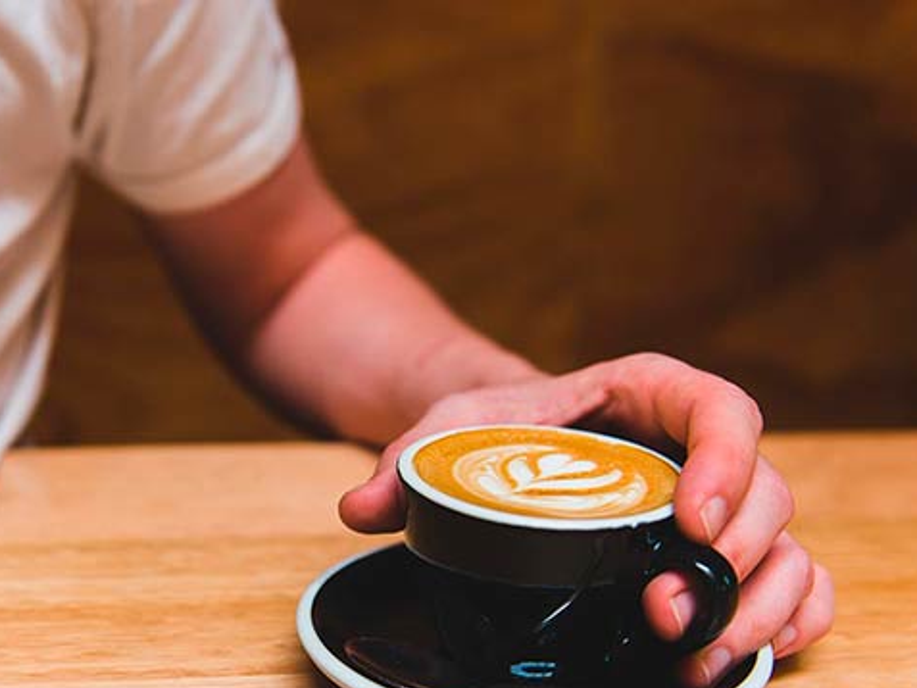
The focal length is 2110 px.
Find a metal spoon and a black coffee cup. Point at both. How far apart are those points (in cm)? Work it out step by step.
Metal spoon: at (460, 687), depth ≈ 59.5 cm
Black coffee cup: at (556, 571), depth ≈ 58.0 cm
Gap across the image ≈ 4.2 cm
Depth gap = 59.5 - 58.0 = 1.5 cm
Total distance = √(gap across the image² + depth gap²) = √(4.2² + 1.5²) = 4.5 cm
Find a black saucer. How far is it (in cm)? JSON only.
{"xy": [410, 621], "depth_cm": 64.3}
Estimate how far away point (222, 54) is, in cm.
85.5
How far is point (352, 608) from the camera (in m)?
0.650
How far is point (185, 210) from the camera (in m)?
0.902
